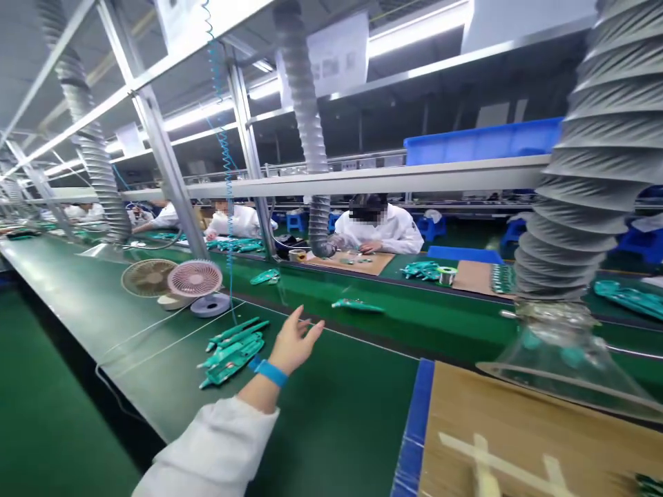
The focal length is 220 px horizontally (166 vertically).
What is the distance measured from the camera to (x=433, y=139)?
411 mm

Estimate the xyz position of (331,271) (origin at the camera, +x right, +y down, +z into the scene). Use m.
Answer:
(-0.002, 0.136, 0.952)

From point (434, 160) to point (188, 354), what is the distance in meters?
0.807

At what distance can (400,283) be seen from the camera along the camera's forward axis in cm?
82.5

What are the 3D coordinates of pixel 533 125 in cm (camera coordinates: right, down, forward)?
(33.1, -26.8, 36.7)

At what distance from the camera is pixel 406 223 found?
1230mm

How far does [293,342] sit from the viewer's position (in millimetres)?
354

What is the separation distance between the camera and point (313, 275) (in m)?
1.019

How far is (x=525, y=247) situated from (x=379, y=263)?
705 millimetres

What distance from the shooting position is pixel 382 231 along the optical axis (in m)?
1.251

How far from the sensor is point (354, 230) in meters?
1.302

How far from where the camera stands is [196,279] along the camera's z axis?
1.932 ft

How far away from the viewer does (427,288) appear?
30.41 inches

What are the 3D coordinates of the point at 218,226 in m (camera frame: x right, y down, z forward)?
(-1.018, -0.263, 1.865)
